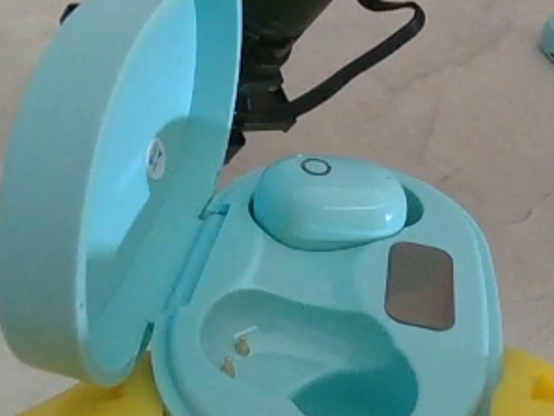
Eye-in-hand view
Query: Please tell me whether the small dark panel at pixel (422, 286) or pixel (450, 180) is farther from the camera.
Result: pixel (450, 180)
Query: For my depth test, please say which of the docked earbud at pixel (325, 200) and pixel (135, 41) is the farther object.
Result: docked earbud at pixel (325, 200)
Query: What's the depth to the case at pixel (334, 413) (centimetres)? Round it. Digits only.
Result: 8
Query: Please determine how far apart the docked earbud at pixel (325, 200) and the case at pixel (334, 413) are. (in centimetres) Round it. Digits only.
Result: 3
Query: I'm checking: pixel (540, 221) further than 20cm from the camera? True or false?
Result: true
Query: I'm trying to figure out how much farther back pixel (4, 83) is than pixel (60, 338). Any idea (centimetres)? Round it. Digits only.
Result: 37
Query: Could you work out the distance between the small dark panel at pixel (422, 286) and pixel (450, 180) (centimetres)? Round it. Digits only.
Result: 37
Query: Depth-wise, pixel (540, 381) or pixel (183, 23): which comes first?
Result: pixel (540, 381)
